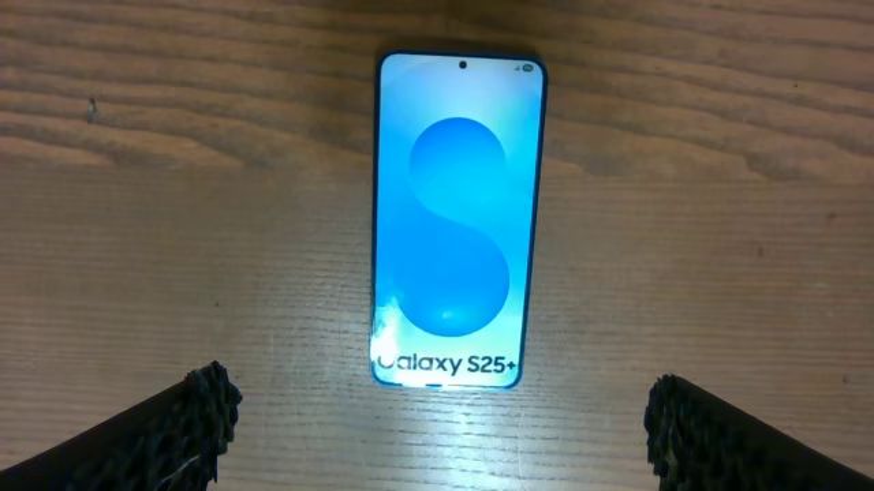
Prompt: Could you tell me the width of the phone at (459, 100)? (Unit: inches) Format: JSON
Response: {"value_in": 2.9}

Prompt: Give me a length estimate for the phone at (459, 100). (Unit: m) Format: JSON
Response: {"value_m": 0.154}

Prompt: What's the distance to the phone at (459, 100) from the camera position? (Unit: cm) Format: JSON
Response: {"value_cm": 19.3}

